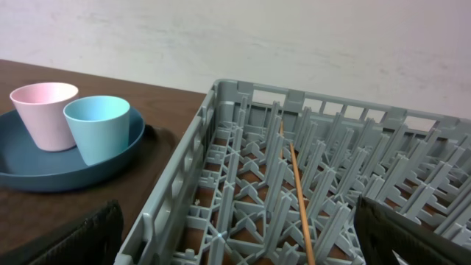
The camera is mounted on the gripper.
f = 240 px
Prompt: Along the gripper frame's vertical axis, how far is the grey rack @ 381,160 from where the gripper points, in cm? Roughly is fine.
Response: For the arm to point straight at the grey rack @ 381,160, its up/down shift in the gripper's own frame is 16 centimetres down.

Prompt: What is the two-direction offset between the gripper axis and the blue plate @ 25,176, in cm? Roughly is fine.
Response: It's 22 centimetres left and 7 centimetres down in the gripper's frame.

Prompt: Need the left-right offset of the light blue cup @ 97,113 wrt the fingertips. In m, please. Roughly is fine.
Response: It's 0.19 metres left.

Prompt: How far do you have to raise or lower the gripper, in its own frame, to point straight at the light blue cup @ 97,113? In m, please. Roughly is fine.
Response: It's 0.05 metres down in the gripper's frame.

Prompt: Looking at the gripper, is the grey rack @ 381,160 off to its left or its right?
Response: Right, that's it.

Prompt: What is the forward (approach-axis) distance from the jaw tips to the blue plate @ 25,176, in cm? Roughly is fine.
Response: Around 13 centimetres to go.

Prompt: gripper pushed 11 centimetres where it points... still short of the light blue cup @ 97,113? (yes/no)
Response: yes

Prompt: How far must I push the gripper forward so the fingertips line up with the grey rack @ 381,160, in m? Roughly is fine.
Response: 0.30 metres along the approach axis.

